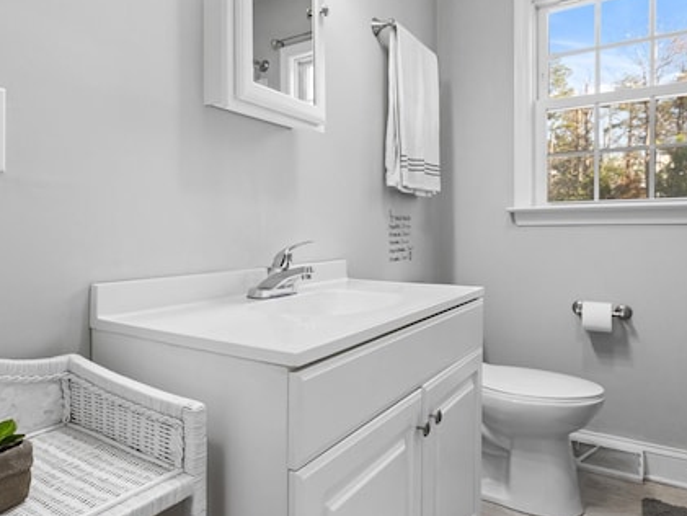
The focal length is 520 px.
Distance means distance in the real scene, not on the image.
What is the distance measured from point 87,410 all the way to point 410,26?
2.07 m

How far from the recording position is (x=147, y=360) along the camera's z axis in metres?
0.89

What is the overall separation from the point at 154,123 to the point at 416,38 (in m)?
1.58

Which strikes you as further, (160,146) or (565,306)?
(565,306)

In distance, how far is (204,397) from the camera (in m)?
0.81

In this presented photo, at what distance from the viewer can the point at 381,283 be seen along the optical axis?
5.37 ft

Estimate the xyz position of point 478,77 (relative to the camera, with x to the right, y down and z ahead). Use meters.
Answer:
(0.64, -0.87, 2.49)

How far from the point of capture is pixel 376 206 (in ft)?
6.66

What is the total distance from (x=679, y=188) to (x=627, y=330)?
62 centimetres

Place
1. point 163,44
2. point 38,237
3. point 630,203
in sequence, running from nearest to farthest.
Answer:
point 38,237, point 163,44, point 630,203

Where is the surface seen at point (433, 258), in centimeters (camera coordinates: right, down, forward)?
(42, 0, 252)

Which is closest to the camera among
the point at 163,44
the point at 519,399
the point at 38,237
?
the point at 38,237

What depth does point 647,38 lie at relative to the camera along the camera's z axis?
7.37 ft

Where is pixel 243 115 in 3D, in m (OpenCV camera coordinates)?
(-0.26, -0.37, 1.29)

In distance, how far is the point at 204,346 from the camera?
2.63 feet

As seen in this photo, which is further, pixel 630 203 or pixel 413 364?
pixel 630 203

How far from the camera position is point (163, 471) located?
28.7 inches

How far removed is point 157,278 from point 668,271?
201 centimetres

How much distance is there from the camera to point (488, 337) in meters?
2.57

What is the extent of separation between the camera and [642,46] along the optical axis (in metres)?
2.26

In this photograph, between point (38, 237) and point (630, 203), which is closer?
point (38, 237)

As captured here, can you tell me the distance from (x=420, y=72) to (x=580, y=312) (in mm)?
1237

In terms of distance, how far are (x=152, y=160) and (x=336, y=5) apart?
39.8 inches
